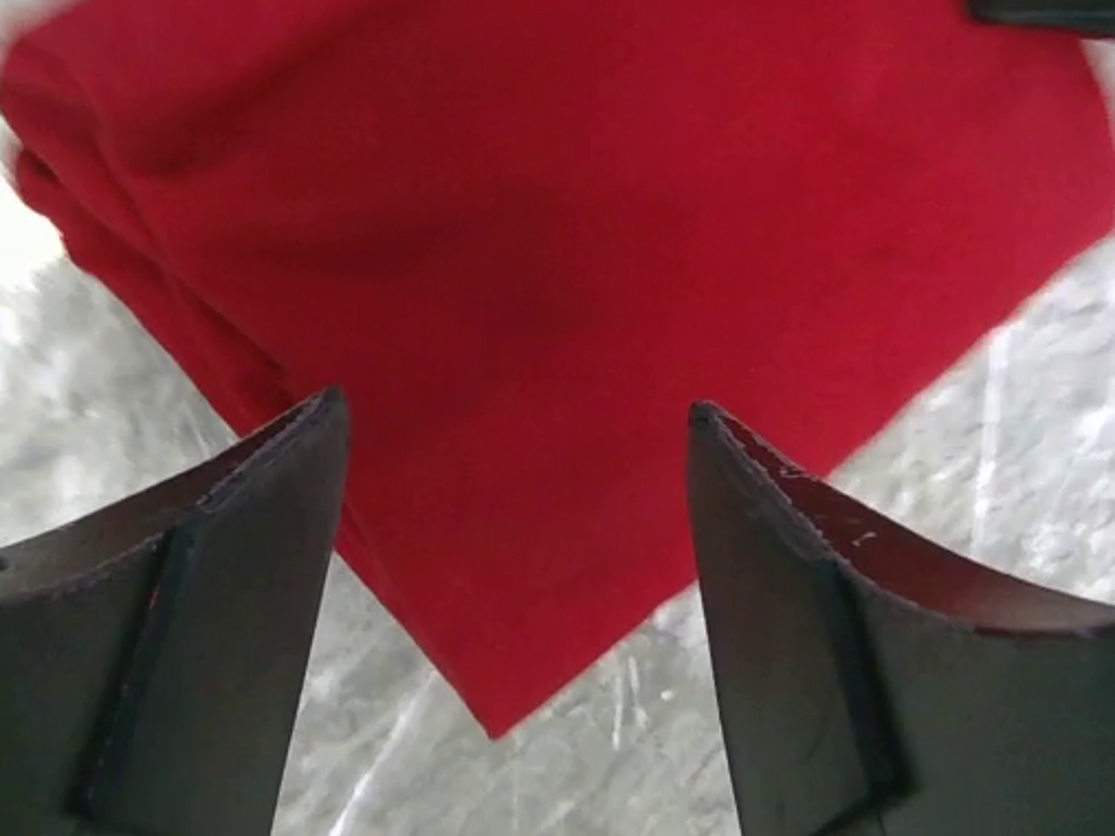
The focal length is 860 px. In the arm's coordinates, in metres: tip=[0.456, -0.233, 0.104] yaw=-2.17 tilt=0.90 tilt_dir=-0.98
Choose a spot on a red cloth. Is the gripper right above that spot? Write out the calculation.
Red cloth: at (583, 113)
Where the gripper would land: (418, 375)
Offset right in the image ≈ 0.040 m
Offset up in the image ≈ 0.064 m
Image right, in the arm's axes = (cos(yaw), sin(yaw)) = (cos(-2.17), sin(-2.17)) = (-0.564, -0.826)
Image up, in the arm's axes = (-sin(yaw), cos(yaw)) = (0.826, -0.564)
Move = offset right × image right + offset up × image up = 0.040 × (-0.564, -0.826) + 0.064 × (0.826, -0.564) = (0.030, -0.069) m
Goal = tip + move = (0.456, -0.233) + (0.030, -0.069) = (0.486, -0.302) m
Distance to move = √(0.030² + (-0.069)²) = 0.075 m
Lined up (within 0.02 m)? 0.075 ≥ 0.02, so no
